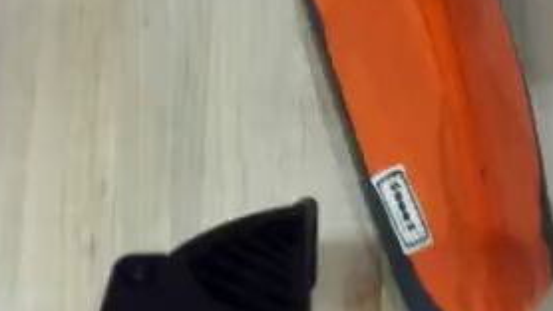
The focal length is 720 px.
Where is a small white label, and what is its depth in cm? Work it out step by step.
Pixel: (392, 186)
Edges: (386, 172), (421, 248)
Span in the image = √((421 - 386)² + (248 - 172)²) = 84 px
Actual span ≈ 3.3 cm
Distance from the camera = focal length × actual span / span in the image = 720 × 3.3 / 84 = 28.3 cm
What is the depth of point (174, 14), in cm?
38.6
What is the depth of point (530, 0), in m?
0.38
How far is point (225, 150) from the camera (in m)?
0.37
